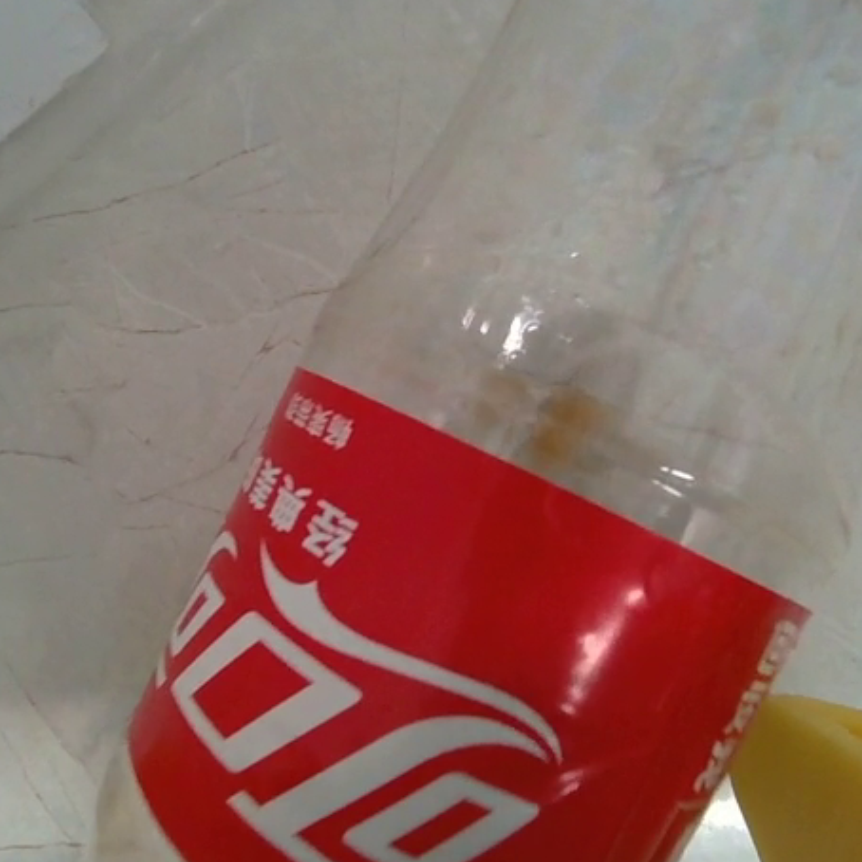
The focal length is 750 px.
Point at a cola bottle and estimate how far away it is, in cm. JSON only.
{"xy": [625, 224], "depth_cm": 11.7}
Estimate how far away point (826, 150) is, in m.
0.113
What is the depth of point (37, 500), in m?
0.128
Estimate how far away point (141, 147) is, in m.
0.125
